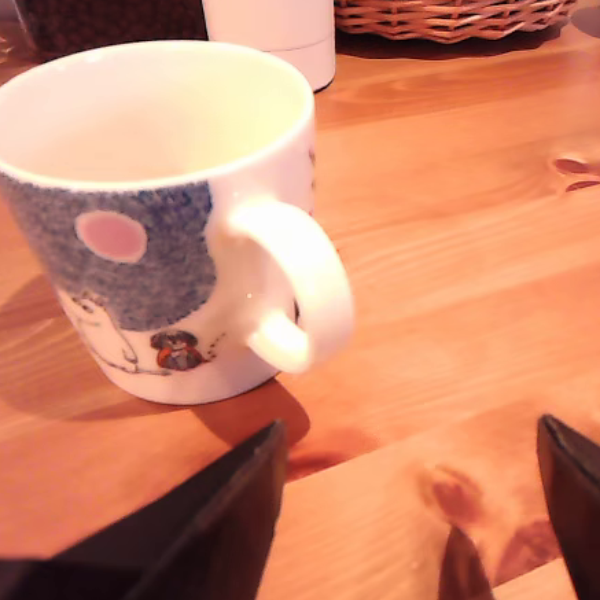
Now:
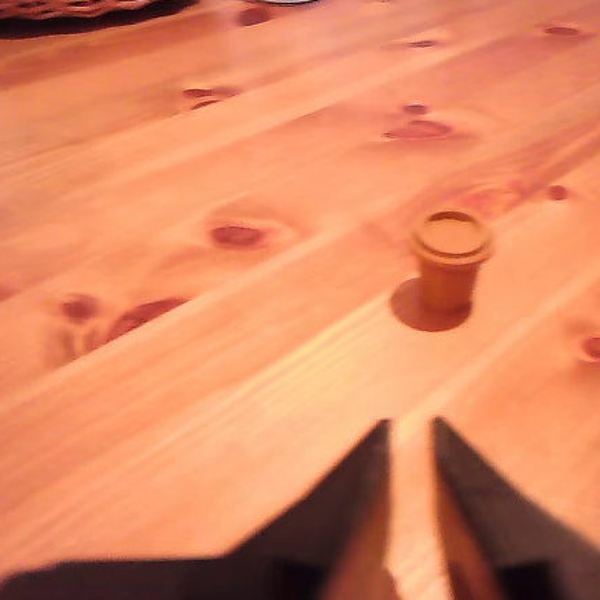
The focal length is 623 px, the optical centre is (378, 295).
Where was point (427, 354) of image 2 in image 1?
out of view
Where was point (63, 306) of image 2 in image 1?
[438, 489]
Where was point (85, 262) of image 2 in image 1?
[461, 417]
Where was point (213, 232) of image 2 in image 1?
out of view
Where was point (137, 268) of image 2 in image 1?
[528, 446]
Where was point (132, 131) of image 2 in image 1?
[499, 211]
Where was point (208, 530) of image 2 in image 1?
out of view
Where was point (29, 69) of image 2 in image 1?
[380, 101]
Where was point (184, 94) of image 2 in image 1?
[556, 165]
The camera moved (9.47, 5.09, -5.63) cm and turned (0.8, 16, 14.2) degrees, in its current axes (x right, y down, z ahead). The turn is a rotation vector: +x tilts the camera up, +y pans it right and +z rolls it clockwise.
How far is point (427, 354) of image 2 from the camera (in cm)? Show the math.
Same point in image 1: out of view, so can't triangulate
Estimated depth: about 21.0 cm
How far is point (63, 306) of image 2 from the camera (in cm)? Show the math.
Same point in image 1: (438, 489)
Lens distortion: small
Without the rotation = (438, 489) rotated by (-0.8, -16, -14.2) degrees = (312, 500)
Parallax in x = 312 - 63 = 249 px
Pixels from centre = 312 - 378 = -66 px
Depth = (focal length * move right - pixels from centre * move ahead) / parallax = (623 * 9.47 - (-66) * (-5.63)) / 249 = (5899.81 - 371.58) / 249 = 5528.23 / 249 = 22.2 cm
